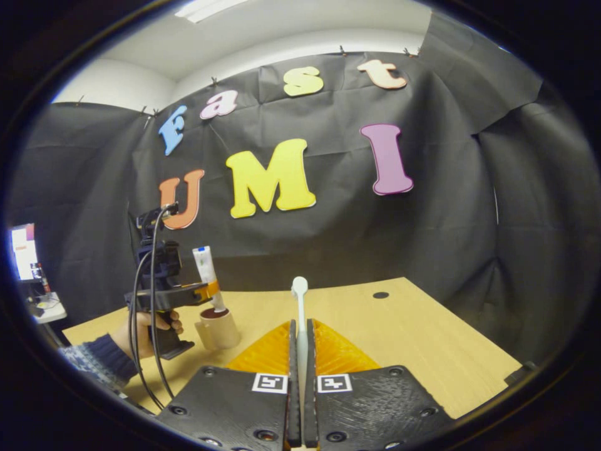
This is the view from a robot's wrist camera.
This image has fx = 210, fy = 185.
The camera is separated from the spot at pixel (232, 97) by 34.3 inches.
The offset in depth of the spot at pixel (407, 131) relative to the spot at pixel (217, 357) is 11.9 inches.
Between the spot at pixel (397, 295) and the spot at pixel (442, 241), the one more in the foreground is the spot at pixel (397, 295).
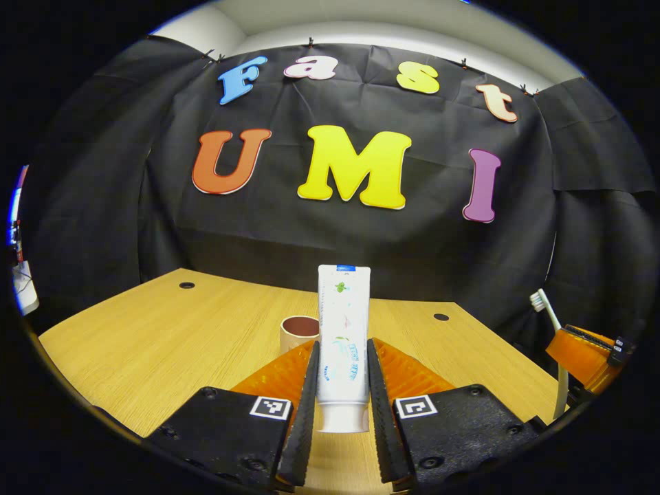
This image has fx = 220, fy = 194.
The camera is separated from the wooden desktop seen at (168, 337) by 12.9 inches.
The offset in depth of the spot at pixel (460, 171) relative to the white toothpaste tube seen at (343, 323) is 19.3 inches.
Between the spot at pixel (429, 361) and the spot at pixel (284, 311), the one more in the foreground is the spot at pixel (429, 361).
